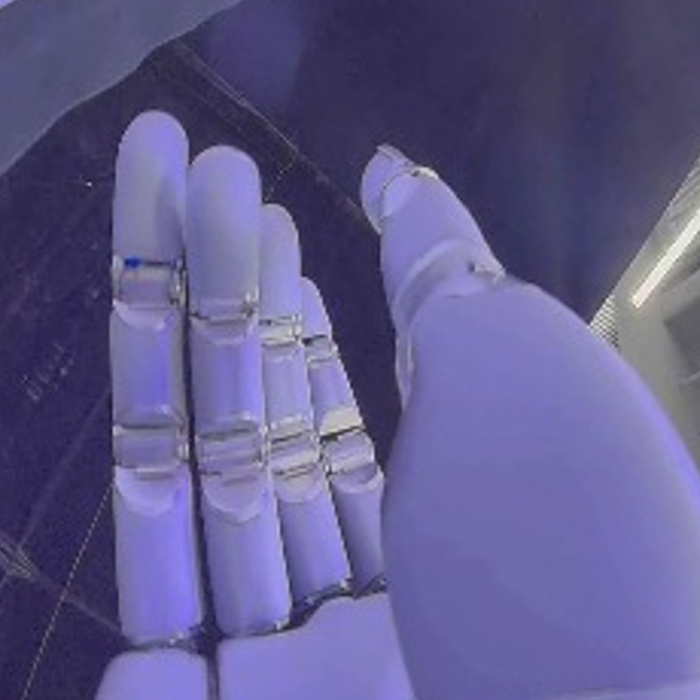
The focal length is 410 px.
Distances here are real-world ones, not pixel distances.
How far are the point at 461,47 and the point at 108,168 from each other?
0.746m

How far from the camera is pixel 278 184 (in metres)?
0.913

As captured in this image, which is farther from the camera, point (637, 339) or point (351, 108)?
point (637, 339)

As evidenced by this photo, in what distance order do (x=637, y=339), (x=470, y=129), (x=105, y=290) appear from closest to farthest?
1. (x=105, y=290)
2. (x=470, y=129)
3. (x=637, y=339)

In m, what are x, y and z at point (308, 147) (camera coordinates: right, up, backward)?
(-0.109, 0.391, -0.958)

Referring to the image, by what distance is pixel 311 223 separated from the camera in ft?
3.061

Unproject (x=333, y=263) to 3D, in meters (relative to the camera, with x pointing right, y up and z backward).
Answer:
(-0.040, 0.158, -0.938)

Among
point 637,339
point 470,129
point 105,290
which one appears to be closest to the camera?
point 105,290

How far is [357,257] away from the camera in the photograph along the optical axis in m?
0.974

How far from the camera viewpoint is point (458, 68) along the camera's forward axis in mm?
791

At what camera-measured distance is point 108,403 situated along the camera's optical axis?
0.647m

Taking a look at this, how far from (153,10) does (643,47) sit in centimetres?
94.5

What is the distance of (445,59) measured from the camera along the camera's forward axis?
0.786m

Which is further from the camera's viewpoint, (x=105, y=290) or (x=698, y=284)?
(x=698, y=284)

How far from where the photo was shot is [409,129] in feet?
2.932

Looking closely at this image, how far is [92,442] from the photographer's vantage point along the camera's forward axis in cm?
63.6

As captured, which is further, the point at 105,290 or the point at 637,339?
the point at 637,339

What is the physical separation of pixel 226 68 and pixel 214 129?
0.128 metres

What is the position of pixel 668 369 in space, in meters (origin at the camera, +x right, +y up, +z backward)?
(2.041, -0.111, -2.124)

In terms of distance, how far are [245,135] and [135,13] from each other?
0.698 metres

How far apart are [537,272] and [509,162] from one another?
0.284 meters

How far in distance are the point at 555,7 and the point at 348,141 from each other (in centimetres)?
52.8

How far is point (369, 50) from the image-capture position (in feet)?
2.638
